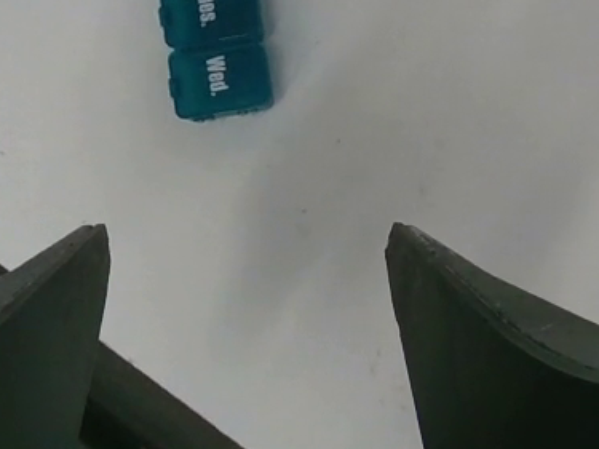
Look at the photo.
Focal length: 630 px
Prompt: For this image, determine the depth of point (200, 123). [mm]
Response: 271 millimeters

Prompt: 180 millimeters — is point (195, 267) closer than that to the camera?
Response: No

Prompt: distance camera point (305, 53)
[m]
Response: 0.265 meters

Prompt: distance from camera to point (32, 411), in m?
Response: 0.099 meters

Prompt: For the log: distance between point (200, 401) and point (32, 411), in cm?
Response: 18.8 centimeters

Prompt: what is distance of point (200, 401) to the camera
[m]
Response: 0.281 meters

